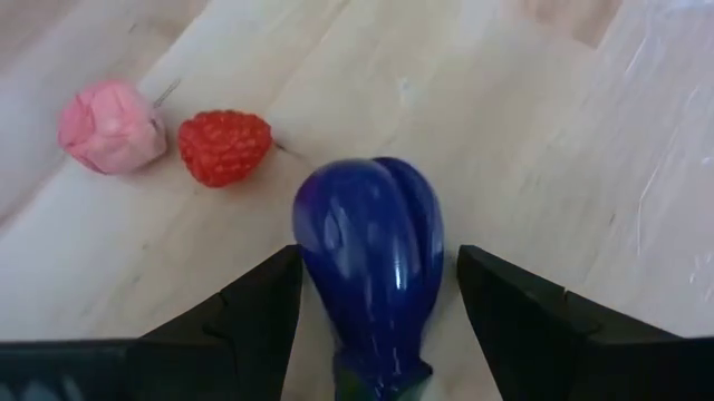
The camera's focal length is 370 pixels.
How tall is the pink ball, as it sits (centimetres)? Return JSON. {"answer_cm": 2.2}
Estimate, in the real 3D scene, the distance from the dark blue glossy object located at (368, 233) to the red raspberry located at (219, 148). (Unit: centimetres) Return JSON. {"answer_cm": 5.2}
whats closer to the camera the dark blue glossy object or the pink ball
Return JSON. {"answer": "dark blue glossy object"}
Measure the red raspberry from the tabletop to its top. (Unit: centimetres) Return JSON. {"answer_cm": 1.9}
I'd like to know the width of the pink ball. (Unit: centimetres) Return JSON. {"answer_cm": 2.7}
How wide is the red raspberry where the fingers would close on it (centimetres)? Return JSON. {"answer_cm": 2.5}
